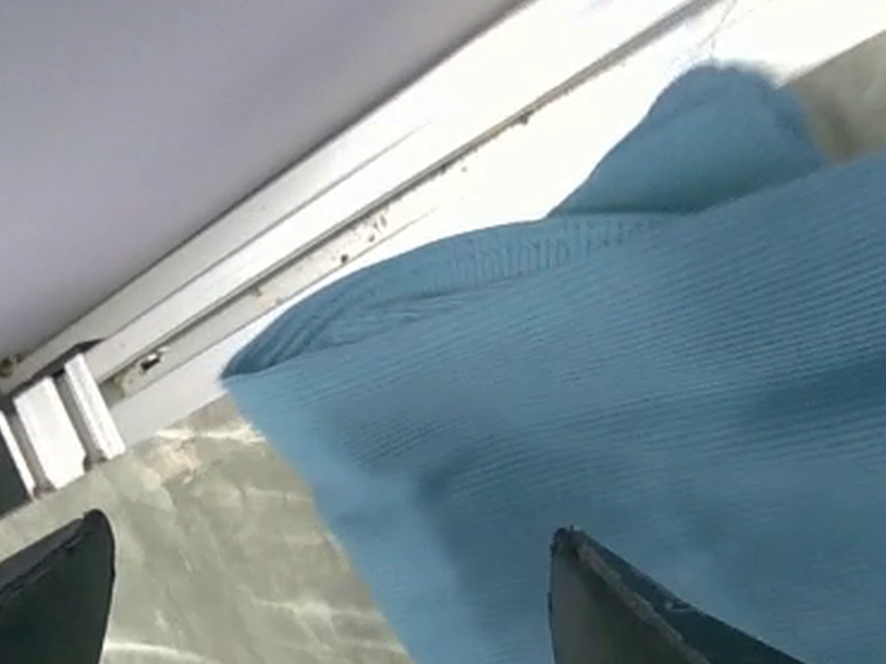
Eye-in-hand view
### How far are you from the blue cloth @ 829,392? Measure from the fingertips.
The blue cloth @ 829,392 is 9.3 cm away.

